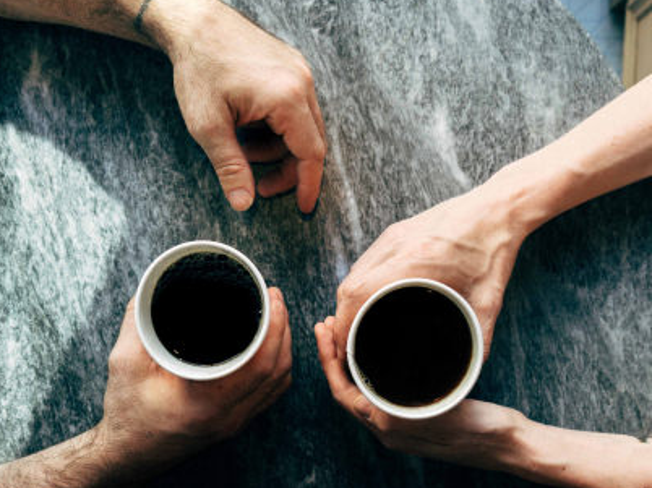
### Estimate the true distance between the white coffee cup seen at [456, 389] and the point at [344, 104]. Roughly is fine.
24 cm

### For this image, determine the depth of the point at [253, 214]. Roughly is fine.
68 cm

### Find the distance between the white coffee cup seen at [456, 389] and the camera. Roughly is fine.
58 cm

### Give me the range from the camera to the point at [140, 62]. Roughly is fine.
69 cm

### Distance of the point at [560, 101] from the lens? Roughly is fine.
69 cm

